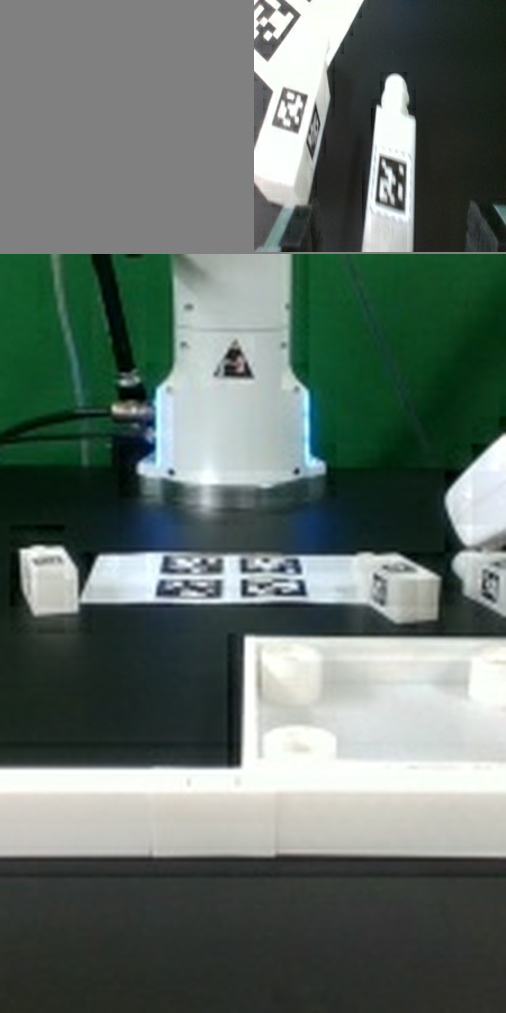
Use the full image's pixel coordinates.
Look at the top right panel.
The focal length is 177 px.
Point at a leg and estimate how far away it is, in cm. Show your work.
Location: (394, 152)
Opposite edges: (372, 163), (414, 164)
Size in the image = √((414 − 372)² + (164 − 163)²) = 42 px
Physical size ≈ 3.0 cm
Distance from the camera = focal length × physical size / size in the image = 177 × 3.0 / 42 = 12.6 cm
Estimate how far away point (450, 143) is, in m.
0.166
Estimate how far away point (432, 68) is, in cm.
19.3
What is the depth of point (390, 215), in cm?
11.2
